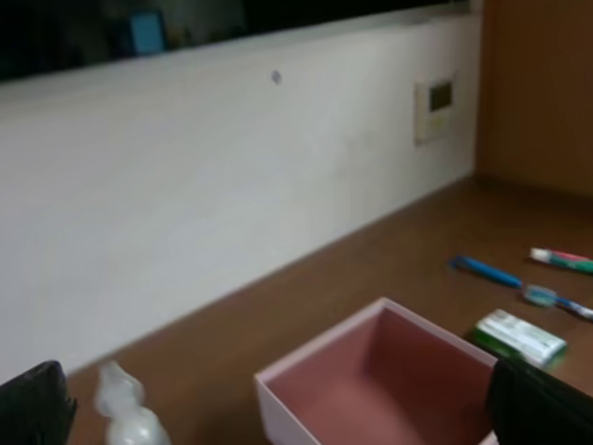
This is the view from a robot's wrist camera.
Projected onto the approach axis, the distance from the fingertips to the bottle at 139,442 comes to 17.3 cm.
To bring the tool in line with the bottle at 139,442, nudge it left.
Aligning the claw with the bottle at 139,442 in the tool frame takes 11.8 cm to the left and 24.3 cm down.
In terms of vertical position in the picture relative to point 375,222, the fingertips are further down.
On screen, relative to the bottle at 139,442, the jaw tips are higher.
